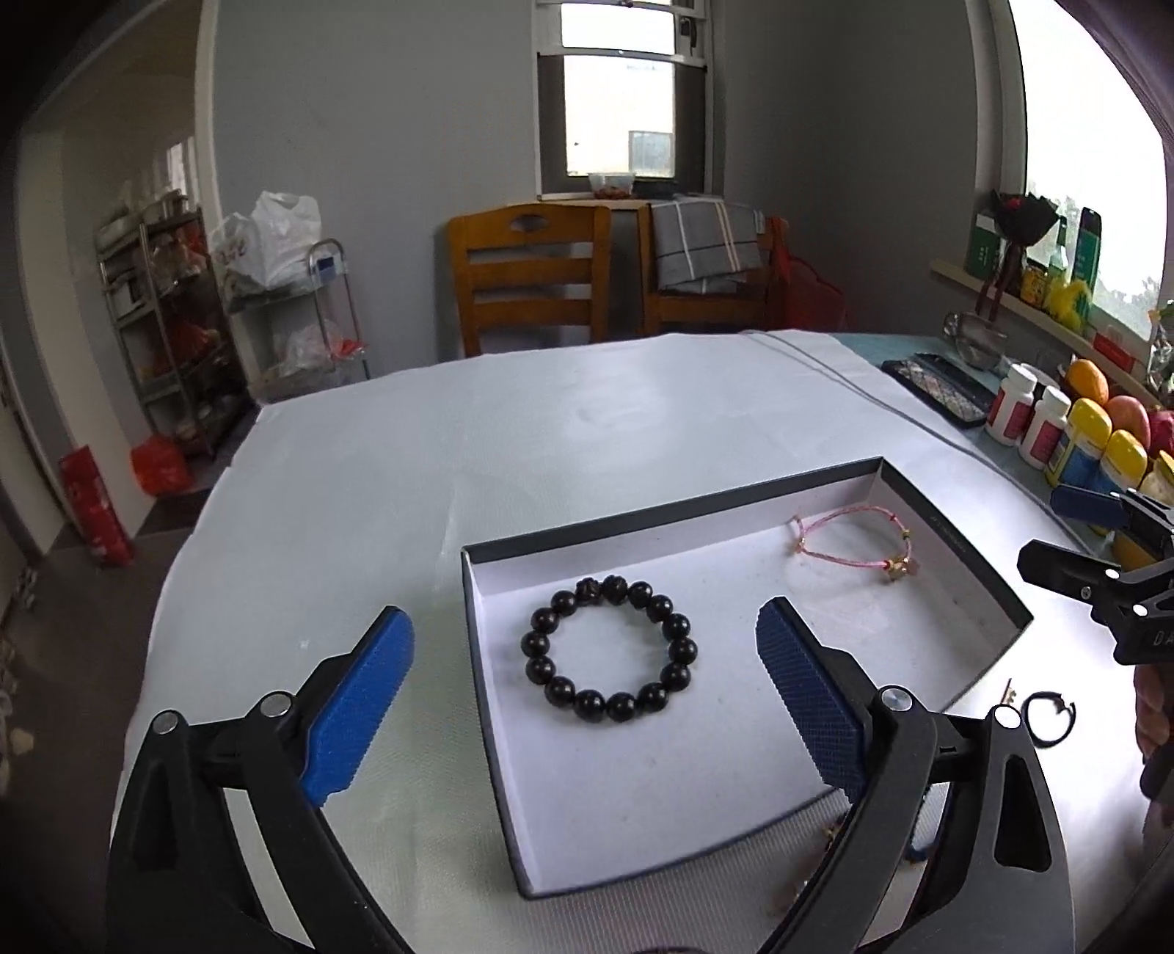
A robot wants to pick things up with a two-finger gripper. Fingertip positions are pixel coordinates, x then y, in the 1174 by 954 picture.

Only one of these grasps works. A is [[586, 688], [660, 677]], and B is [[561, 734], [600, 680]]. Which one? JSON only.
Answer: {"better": "B", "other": "too_narrow"}

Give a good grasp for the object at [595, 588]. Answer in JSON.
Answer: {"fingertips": [[641, 652], [715, 651]]}

